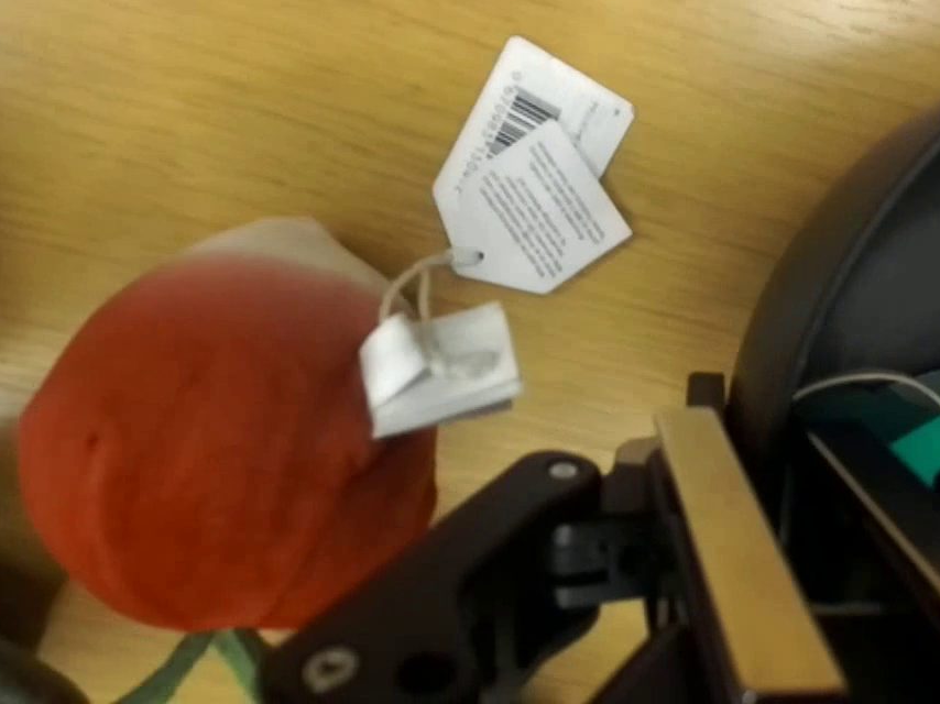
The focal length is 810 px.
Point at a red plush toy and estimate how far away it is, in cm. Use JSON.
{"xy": [220, 498], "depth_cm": 12.7}
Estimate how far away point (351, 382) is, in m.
0.135
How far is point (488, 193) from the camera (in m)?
0.186
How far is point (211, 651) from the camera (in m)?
0.214
